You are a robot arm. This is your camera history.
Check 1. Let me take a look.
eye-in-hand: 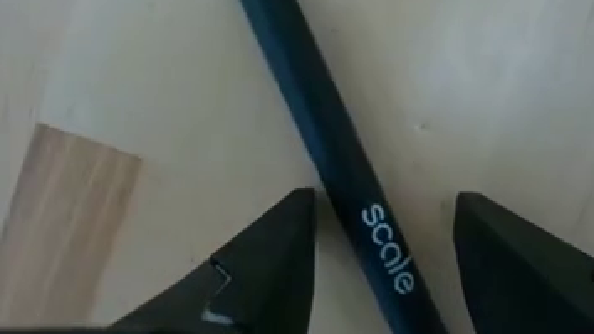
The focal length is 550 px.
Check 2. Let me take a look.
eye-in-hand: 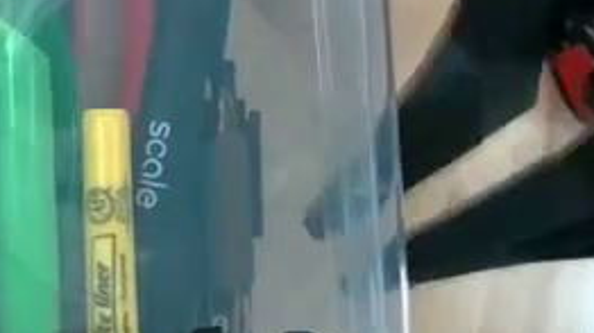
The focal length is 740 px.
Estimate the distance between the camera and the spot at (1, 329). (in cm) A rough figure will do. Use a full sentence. Along the camera's viewing axis, the spot at (1, 329) is 14 cm out.
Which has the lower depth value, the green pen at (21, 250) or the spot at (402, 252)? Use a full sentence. Of the green pen at (21, 250) and the spot at (402, 252), the shallower in depth is the green pen at (21, 250).
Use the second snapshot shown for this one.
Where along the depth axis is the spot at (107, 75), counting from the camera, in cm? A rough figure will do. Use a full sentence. By my estimate, the spot at (107, 75) is 16 cm from the camera.
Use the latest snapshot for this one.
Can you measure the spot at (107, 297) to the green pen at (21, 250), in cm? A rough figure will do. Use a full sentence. The estimated distance from the green pen at (21, 250) to the spot at (107, 297) is 2 cm.
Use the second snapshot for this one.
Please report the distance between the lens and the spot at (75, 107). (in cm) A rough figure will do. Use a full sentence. The estimated depth of the spot at (75, 107) from the camera is 16 cm.
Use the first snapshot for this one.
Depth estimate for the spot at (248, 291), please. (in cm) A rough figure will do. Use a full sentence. The depth at the spot at (248, 291) is 7 cm.
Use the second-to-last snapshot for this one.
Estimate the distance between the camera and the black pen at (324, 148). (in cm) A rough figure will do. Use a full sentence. From where the picture was taken, the black pen at (324, 148) is about 11 cm away.
